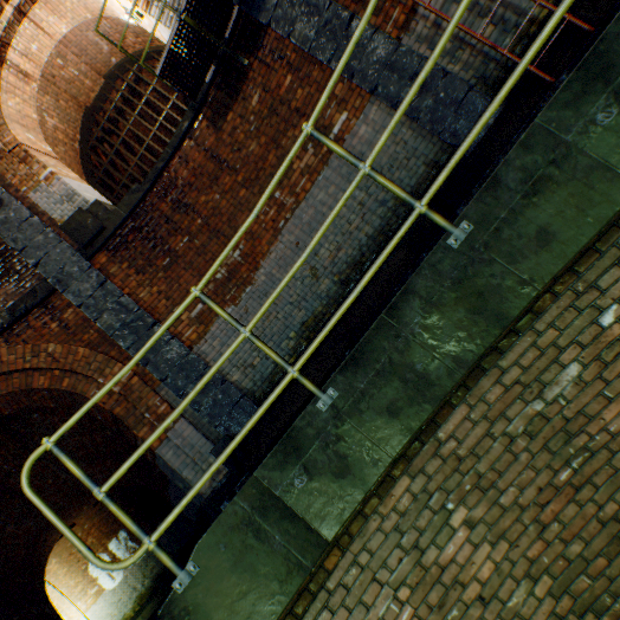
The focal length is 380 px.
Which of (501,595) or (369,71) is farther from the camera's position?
(369,71)

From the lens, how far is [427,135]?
18.4 ft

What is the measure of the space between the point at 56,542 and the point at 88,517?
1.89m

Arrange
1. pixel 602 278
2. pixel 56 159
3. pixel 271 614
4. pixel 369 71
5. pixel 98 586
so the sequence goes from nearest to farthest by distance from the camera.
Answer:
pixel 271 614
pixel 602 278
pixel 369 71
pixel 56 159
pixel 98 586

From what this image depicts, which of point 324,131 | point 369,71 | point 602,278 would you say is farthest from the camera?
point 324,131

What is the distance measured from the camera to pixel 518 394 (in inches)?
110

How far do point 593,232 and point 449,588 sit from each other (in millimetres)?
2597

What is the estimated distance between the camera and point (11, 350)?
5.89 metres

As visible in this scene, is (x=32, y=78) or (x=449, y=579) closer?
(x=449, y=579)

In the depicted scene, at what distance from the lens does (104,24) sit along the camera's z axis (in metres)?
9.10

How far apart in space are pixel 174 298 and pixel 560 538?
5971 millimetres

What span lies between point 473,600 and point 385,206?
4989mm

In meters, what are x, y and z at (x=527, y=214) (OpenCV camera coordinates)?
(1.33, -0.58, 2.38)

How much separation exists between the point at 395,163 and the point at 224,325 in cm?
372

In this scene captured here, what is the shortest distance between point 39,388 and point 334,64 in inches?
263

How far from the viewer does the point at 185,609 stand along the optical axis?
2.21m

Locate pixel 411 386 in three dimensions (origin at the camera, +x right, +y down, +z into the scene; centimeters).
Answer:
(70, 54, 262)

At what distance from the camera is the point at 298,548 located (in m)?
2.43

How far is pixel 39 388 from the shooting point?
589cm

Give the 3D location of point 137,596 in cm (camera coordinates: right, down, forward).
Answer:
(-761, 1271, 1589)

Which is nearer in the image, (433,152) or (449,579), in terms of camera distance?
(449,579)

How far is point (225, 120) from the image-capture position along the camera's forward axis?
21.7 ft

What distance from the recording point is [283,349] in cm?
626
